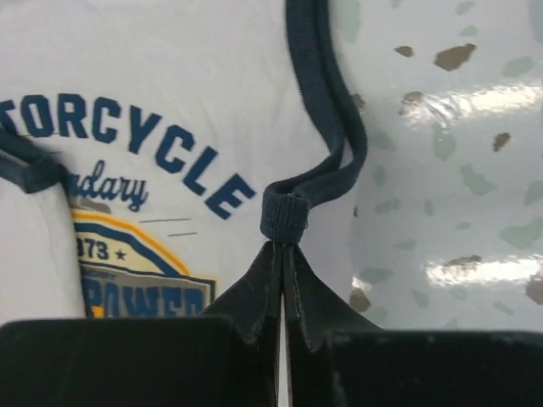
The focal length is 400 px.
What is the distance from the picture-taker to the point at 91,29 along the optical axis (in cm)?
23.6

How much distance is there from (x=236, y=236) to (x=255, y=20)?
11.9 centimetres

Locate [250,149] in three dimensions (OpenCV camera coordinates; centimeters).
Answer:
(-1.2, -3.0, 22.5)

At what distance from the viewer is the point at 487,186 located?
7.85 inches

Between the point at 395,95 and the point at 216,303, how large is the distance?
157 mm

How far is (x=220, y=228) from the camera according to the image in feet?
0.780

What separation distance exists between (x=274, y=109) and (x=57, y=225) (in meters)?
0.162

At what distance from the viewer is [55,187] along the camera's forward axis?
25.7 cm

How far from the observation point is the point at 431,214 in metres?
0.208

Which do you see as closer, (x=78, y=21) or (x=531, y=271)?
(x=531, y=271)

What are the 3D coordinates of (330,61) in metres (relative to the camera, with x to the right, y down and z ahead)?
(0.031, -0.073, 0.206)

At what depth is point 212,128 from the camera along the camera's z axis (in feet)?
0.744

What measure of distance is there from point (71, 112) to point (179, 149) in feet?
0.244

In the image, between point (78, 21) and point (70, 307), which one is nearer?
point (78, 21)

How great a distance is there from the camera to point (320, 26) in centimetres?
20.4

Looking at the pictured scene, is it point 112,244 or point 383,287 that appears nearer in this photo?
point 383,287

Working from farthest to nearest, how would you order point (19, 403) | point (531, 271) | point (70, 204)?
point (70, 204) > point (531, 271) > point (19, 403)

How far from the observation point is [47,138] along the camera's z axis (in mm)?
256

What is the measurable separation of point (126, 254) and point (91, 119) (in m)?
0.085

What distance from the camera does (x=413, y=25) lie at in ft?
0.639

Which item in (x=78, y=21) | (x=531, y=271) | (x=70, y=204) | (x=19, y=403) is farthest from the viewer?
(x=70, y=204)

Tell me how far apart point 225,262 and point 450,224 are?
0.420 ft

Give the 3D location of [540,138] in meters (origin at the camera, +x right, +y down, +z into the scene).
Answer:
(0.131, -0.032, 0.190)
